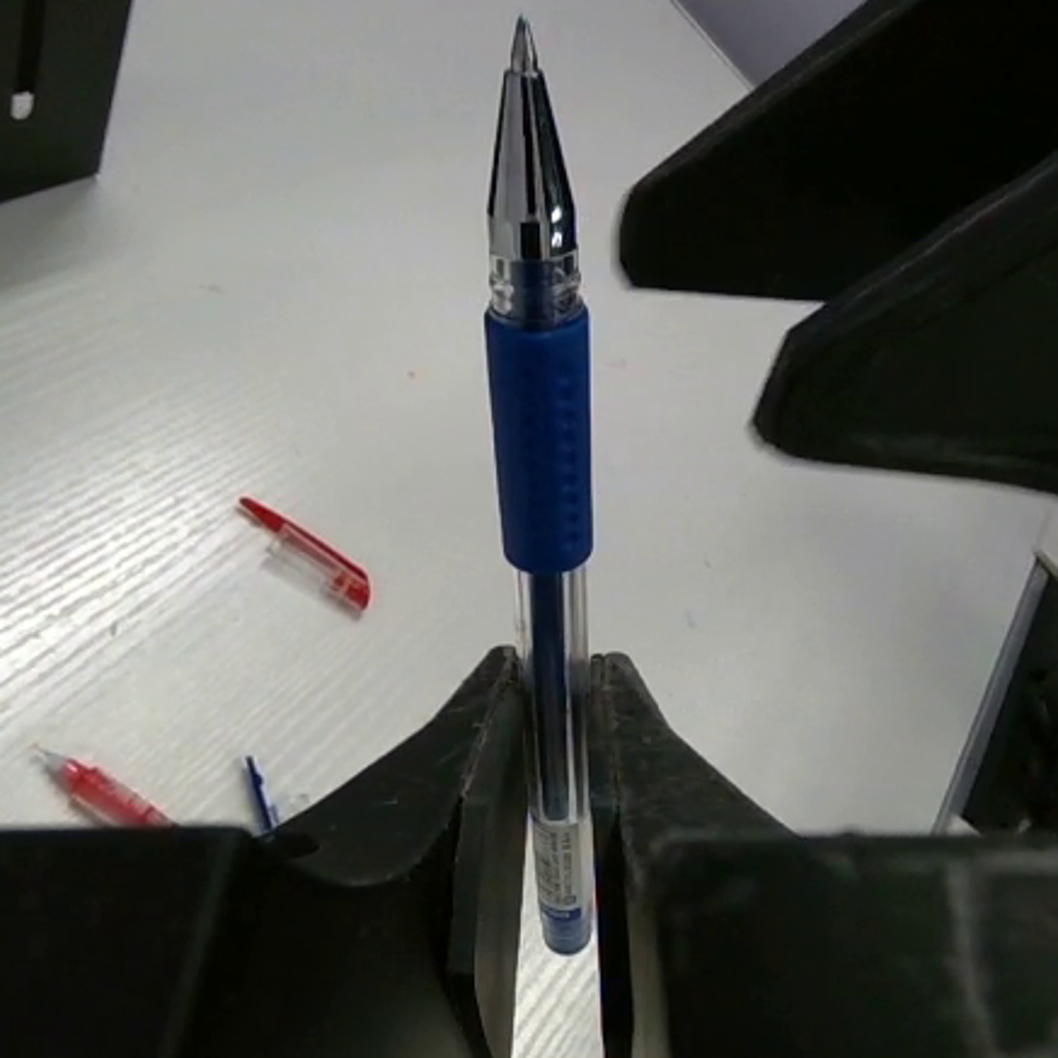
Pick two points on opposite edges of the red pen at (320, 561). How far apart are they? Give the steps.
Real span ≈ 5.0 cm
Endpoints: (240, 504), (370, 597)
Span in pixels = √((370 − 240)² + (597 − 504)²) = 160 px
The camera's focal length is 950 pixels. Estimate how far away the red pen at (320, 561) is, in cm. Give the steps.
Depth = focal length × real span ÷ span in pixels = 950 × 5.0 ÷ 160 = 29.7 cm
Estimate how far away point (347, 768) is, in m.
0.281
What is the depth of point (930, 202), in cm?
13.9
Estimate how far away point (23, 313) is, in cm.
28.7
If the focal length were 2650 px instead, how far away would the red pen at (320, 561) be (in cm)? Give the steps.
Depth = focal length × real span ÷ span in pixels = 2650 × 5.0 ÷ 160 = 82.8 cm
